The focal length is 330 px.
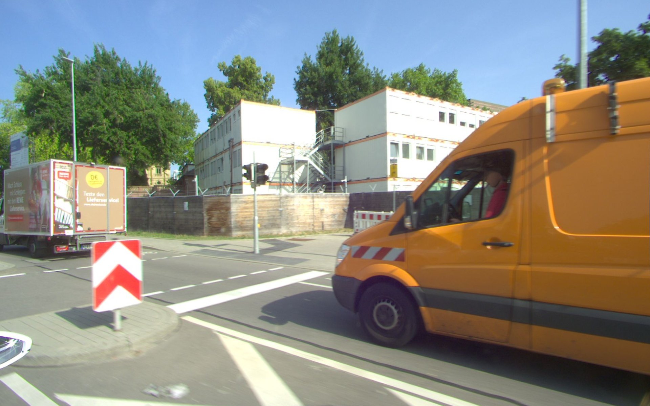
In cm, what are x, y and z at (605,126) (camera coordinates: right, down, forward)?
(232, -66, 275)

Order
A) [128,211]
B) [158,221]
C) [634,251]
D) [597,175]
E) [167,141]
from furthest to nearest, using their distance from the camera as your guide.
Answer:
[167,141] > [158,221] > [128,211] > [597,175] > [634,251]

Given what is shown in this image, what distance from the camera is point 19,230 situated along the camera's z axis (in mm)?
11319

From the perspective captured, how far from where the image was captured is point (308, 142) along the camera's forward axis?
86.9ft

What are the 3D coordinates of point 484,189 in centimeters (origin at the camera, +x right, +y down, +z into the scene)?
(232, -28, 483)

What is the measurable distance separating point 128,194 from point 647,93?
13126 mm

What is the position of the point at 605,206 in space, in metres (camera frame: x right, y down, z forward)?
(2.27, -0.02, 2.70)

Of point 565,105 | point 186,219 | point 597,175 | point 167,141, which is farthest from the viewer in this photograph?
point 167,141

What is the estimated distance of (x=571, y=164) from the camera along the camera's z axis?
9.37 feet

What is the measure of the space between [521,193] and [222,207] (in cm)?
1505

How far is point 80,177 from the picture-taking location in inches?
410

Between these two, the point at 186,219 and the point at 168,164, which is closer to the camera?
the point at 186,219

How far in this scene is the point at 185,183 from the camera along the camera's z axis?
59.6 metres

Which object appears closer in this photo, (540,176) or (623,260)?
(623,260)

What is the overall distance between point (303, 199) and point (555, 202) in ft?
51.1

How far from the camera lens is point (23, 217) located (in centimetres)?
1124

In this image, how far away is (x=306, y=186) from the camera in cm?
2646

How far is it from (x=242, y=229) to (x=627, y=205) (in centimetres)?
1551

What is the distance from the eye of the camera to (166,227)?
18.6 metres

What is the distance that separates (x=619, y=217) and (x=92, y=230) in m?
12.7

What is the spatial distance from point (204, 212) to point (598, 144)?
641 inches

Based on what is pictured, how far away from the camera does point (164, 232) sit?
1826cm
